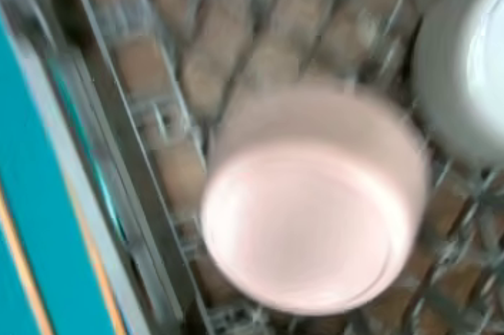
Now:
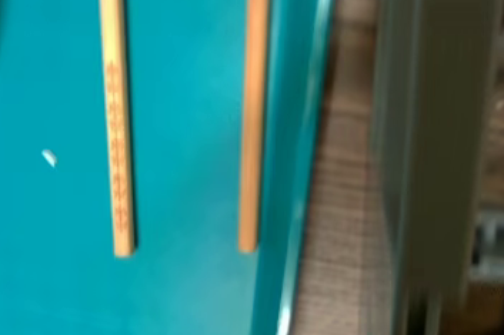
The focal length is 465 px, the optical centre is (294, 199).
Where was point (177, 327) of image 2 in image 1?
out of view
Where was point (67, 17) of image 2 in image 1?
[0, 275]
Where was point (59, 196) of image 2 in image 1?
out of view
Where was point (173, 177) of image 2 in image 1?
[75, 333]
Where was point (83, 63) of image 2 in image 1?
[13, 293]
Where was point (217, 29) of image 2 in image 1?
[75, 258]
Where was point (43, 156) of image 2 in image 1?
out of view
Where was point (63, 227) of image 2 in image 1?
out of view
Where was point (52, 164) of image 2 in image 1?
out of view
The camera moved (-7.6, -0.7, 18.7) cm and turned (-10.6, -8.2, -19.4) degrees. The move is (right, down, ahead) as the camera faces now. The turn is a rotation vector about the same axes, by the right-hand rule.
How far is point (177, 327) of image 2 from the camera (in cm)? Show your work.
In image 1: out of view, so can't triangulate
Estimated depth ≈ 19.2 cm
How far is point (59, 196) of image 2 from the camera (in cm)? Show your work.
In image 1: out of view, so can't triangulate
Estimated depth ≈ 18.4 cm
